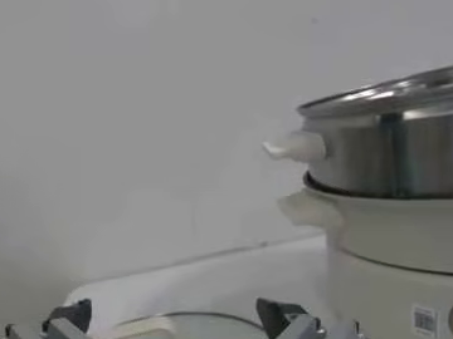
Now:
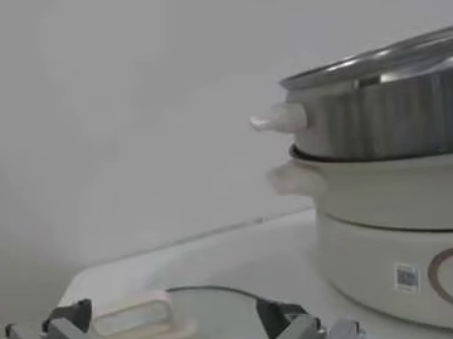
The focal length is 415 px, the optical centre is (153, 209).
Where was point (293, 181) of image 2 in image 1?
[307, 212]
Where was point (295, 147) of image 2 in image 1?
[309, 176]
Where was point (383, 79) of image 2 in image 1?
[408, 116]
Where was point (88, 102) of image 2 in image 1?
[95, 116]
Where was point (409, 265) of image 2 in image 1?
[428, 308]
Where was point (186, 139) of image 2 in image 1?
[193, 159]
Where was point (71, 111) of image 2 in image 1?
[77, 123]
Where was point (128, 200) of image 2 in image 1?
[131, 217]
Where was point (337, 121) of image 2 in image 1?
[358, 154]
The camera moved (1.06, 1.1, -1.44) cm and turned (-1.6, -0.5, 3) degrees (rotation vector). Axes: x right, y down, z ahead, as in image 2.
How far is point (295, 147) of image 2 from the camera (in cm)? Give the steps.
Same point in image 1: (309, 176)
Lens distortion: small
Corrected for the turn = (309, 176) rotated by (1.6, 0.5, -3) degrees = (311, 156)
Parallax in x = 311 - 295 = 16 px
Pixels from centre = 311 - 153 = 158 px
Depth = (focal length * move right - pixels from centre * move ahead) / parallax = (415 * 1.06 - 158 * (-1.44)) / 16 = (439.9 - (-227.52)) / 16 = 667.42 / 16 = 41.7 cm
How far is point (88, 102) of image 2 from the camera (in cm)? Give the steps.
Same point in image 1: (95, 116)
Lens distortion: small
Corrected for the turn = (95, 116) rotated by (1.6, 0.5, -3) degrees = (93, 107)
Parallax in x = 93 - 88 = 5 px, too small to triangulate
Depth by eye ≈ 67.1 cm
